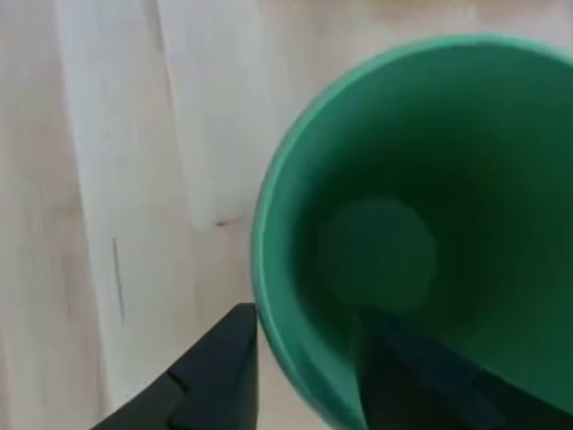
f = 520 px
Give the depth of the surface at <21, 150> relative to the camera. approx. 23.2 centimeters
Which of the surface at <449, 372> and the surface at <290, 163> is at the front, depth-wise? the surface at <449, 372>
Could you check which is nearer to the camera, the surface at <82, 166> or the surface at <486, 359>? the surface at <486, 359>
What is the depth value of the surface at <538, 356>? approx. 13.0 centimeters
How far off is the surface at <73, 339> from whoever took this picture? approx. 22.5 centimeters
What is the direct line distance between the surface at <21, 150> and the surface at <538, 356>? approx. 21.8 centimeters
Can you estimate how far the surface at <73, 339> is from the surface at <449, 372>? approx. 19.2 centimeters
